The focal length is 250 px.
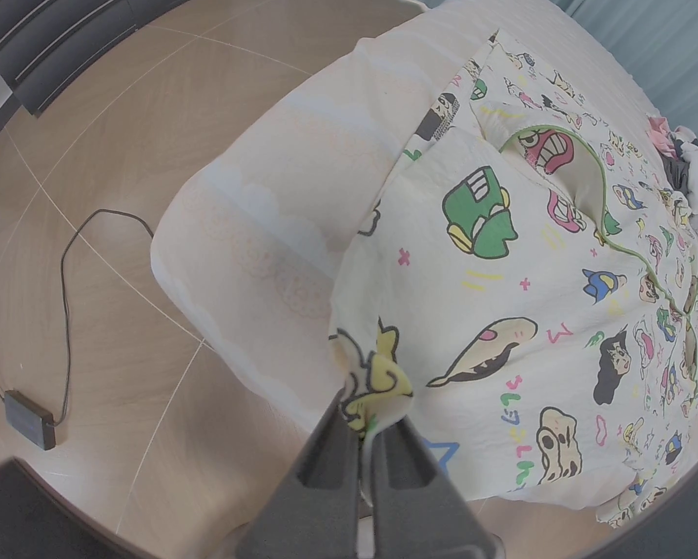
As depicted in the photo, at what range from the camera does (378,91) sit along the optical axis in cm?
14.6

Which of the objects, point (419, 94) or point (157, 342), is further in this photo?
point (157, 342)

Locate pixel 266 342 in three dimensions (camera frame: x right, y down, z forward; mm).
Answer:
(-41, 32, 123)

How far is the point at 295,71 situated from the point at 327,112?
2.629 ft

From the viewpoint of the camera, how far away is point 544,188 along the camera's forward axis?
131mm

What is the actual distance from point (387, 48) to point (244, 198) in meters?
0.189

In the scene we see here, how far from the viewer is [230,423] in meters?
0.465

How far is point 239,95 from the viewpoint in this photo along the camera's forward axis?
61.7 cm

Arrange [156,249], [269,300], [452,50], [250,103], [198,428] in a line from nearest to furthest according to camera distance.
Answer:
[269,300] < [156,249] < [452,50] < [198,428] < [250,103]

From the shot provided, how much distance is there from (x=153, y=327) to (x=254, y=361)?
51.5 cm

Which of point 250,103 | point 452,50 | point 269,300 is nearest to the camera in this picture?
point 269,300

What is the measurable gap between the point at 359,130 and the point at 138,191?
2.240 feet

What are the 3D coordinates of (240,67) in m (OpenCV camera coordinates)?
(-0.376, -0.698, 0.642)

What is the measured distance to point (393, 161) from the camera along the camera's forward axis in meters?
0.130

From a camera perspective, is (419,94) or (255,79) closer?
(419,94)

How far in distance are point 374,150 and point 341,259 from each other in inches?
2.61

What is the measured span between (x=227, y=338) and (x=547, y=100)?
0.368 metres

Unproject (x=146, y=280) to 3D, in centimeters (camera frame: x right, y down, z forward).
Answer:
(-46.1, 1.0, 48.9)

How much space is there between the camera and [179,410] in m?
0.452

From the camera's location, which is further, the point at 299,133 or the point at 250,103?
the point at 250,103

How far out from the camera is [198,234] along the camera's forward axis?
12.6 cm

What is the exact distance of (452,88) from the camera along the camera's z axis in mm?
158

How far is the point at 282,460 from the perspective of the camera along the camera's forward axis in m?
0.464
